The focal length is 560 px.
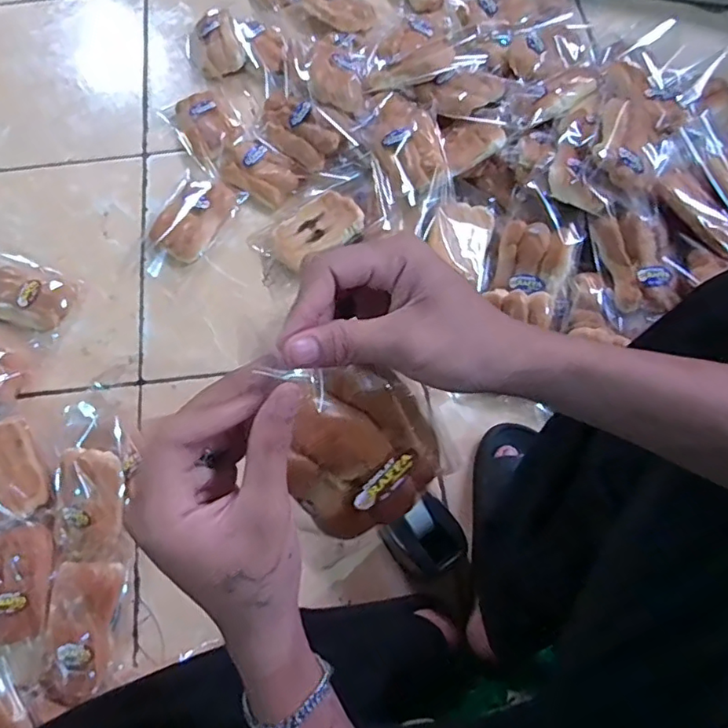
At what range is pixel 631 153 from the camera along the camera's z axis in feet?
2.44

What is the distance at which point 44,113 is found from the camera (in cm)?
94.3

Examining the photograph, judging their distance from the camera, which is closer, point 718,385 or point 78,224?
point 718,385

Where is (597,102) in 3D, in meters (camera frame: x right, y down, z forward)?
(0.328, -0.375, 0.797)

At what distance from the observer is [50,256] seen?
84.0cm

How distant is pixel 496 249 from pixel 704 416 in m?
0.53

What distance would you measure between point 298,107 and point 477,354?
723mm

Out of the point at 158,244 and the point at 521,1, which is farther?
the point at 521,1

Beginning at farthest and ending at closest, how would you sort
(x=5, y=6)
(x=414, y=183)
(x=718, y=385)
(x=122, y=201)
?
(x=5, y=6) > (x=122, y=201) > (x=414, y=183) > (x=718, y=385)

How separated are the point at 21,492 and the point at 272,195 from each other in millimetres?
548

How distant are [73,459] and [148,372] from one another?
0.16 meters

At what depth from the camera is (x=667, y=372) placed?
1.055 ft

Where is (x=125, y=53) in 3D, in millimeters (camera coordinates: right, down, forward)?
(-452, -586, 990)

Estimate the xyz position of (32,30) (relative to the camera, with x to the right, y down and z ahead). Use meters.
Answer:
(-0.628, -0.632, 0.979)

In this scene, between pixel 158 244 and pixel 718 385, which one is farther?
pixel 158 244

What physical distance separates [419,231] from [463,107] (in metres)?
0.20

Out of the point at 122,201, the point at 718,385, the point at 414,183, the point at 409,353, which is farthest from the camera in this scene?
the point at 122,201

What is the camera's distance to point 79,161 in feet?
3.00

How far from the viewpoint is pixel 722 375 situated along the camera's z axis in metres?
0.33

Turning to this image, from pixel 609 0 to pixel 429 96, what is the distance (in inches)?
18.69

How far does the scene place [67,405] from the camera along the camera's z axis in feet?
2.49

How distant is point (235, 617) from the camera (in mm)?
268

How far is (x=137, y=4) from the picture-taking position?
40.33 inches
